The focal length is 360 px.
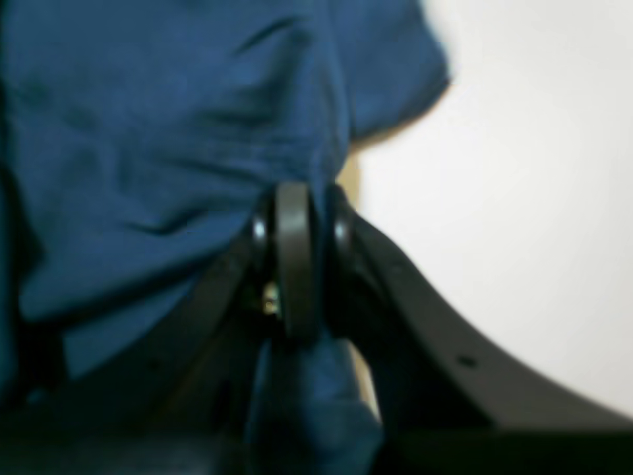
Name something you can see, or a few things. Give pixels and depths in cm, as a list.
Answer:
- t-shirt (122,132): 13.3 cm

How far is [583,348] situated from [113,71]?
22.0 centimetres

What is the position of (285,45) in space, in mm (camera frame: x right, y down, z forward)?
(-11, -69, 130)

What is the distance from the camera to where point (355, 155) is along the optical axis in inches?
5.66

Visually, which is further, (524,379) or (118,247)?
(118,247)

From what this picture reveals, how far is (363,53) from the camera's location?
0.441ft

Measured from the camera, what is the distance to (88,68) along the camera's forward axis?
135 millimetres

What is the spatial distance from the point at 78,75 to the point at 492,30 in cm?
16.1

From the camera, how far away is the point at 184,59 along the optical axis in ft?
0.443

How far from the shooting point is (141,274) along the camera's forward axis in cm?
12.5

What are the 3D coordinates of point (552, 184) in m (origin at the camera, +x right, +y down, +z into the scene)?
(0.096, -0.022, 0.147)

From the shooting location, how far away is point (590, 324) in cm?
15.2

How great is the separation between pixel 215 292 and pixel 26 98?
0.123 m

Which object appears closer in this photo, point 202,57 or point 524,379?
point 524,379

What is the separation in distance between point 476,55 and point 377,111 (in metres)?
0.048

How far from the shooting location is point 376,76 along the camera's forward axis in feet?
0.440

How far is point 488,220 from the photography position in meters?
0.147
